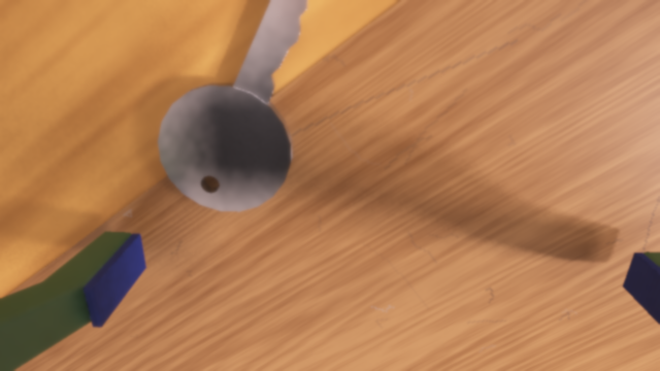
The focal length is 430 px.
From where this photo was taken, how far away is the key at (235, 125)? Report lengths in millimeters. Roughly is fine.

~87 millimeters.

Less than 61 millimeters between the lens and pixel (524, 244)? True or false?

False.

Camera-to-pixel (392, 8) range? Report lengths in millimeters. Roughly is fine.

~80 millimeters.

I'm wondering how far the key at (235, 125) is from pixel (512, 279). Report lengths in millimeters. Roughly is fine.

~74 millimeters.

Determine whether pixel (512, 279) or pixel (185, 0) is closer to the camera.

Pixel (185, 0).

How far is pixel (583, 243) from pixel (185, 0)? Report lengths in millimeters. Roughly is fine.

~100 millimeters.

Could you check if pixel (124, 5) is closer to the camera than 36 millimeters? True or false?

False.

